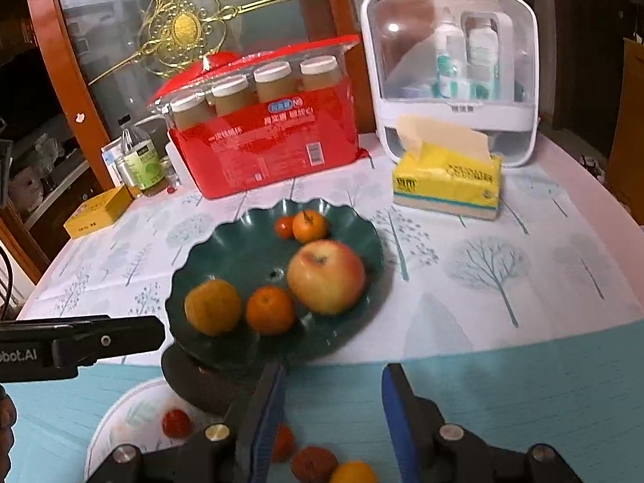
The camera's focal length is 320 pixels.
Input: Right or left: which way would the red tomato at pixel (x=176, y=425) need to move to be horizontally centred in the frame?
Output: Right.
Input: I need to know whether the apple is too wide for fingers that open to 10 cm. Is it? (yes/no)
Output: No.
Input: Compared to the apple, is the brown wrinkled fruit at pixel (x=312, y=465) down or up on screen?
Output: Down.
Input: Where the apple is the reference, is the red tomato at pixel (x=176, y=425) right or left of it in the photo?
Output: Left.
Input: If the brown wrinkled fruit at pixel (x=312, y=465) were picked up and set down at the red tomato at pixel (x=176, y=425), which way would it have moved across the image: left or right?
Output: Left.
Input: To get to the apple, what vertical direction in the photo does the red tomato at pixel (x=176, y=425) need to move in?
Output: Up.
